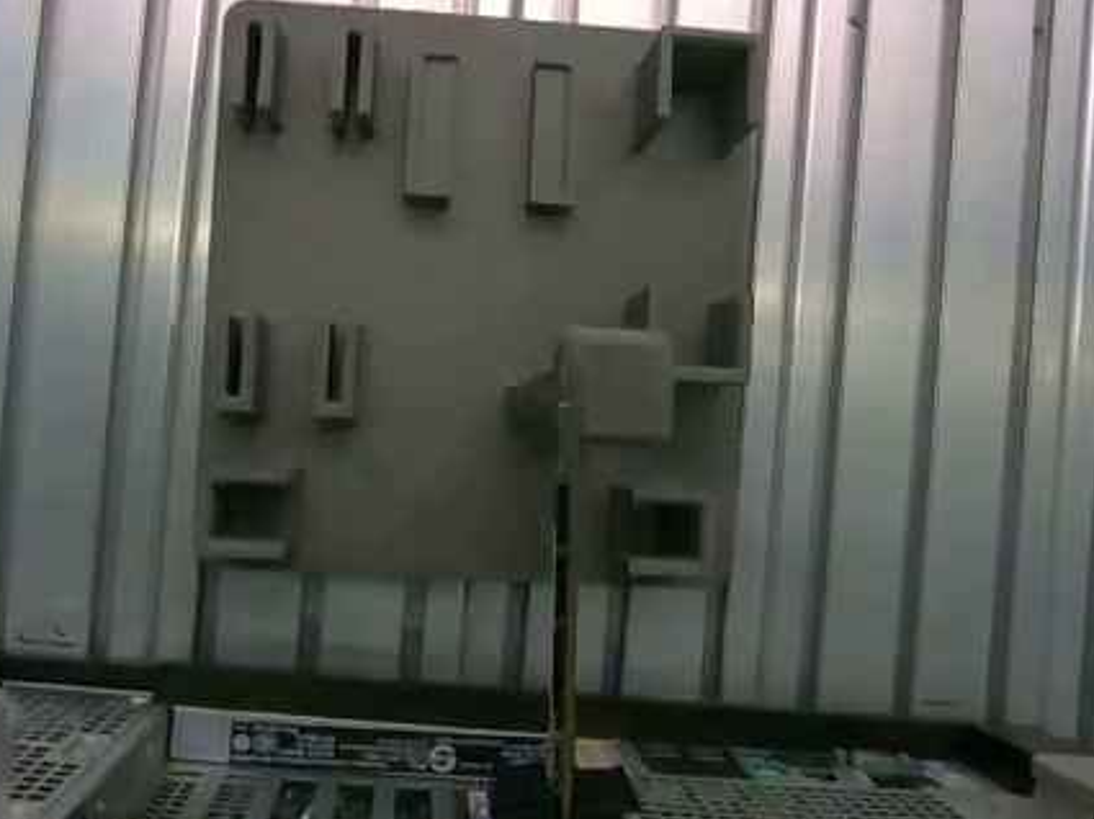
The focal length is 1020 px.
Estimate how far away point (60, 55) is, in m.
0.390
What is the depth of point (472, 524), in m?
0.390
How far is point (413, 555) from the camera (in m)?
0.389
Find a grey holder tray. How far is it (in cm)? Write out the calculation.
Position in the image: (454, 194)
Edges: (462, 577), (496, 22)
Span in the image = √((496 − 462)² + (577 − 22)²) = 556 px
Real span ≈ 21.4 cm
Depth = focal length × real span / span in the image = 1020 × 21.4 / 556 = 39.3 cm
